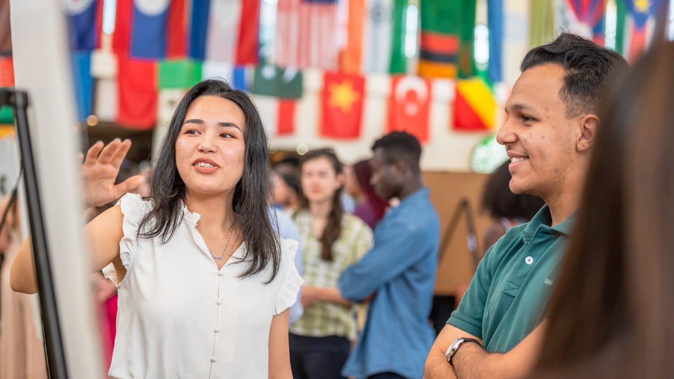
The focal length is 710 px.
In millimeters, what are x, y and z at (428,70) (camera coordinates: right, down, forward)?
(1145, -1490, 8828)

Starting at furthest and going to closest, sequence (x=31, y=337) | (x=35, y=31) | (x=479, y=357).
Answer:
(x=31, y=337) > (x=479, y=357) > (x=35, y=31)

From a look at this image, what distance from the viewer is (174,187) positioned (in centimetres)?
199

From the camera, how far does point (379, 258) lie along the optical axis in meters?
3.33

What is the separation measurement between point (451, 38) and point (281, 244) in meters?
7.26

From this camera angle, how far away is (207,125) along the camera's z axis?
6.38ft

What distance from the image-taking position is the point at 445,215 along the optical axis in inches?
206

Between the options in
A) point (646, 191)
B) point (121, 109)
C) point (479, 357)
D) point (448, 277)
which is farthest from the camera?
point (121, 109)

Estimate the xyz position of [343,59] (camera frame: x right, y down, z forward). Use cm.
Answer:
(9, -173, 940)

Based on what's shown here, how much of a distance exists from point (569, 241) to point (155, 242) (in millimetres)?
1268

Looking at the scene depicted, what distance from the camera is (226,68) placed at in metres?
10.1

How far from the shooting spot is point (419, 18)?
344 inches

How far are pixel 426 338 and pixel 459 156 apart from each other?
860 cm

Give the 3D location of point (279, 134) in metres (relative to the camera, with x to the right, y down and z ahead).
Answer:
(-0.89, -0.86, 10.88)

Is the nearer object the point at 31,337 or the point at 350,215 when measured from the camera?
the point at 31,337

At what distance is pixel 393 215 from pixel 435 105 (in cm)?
823

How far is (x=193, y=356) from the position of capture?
176 cm

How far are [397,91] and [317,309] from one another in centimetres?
776

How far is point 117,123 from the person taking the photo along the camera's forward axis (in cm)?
1114

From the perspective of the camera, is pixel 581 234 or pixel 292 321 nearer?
pixel 581 234

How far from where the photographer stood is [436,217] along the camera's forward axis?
3.52 metres

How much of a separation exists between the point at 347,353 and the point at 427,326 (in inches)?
19.3

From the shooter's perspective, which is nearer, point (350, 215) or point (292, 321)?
point (292, 321)
